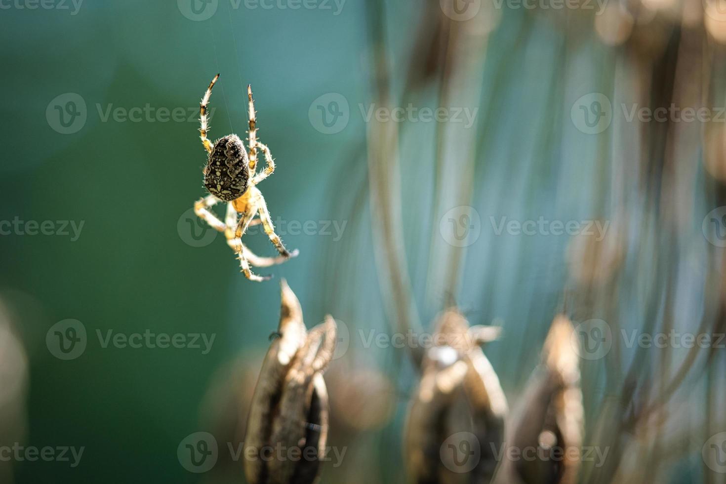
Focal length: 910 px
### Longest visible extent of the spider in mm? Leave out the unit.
28

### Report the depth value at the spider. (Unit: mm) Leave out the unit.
121

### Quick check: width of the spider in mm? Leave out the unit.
12

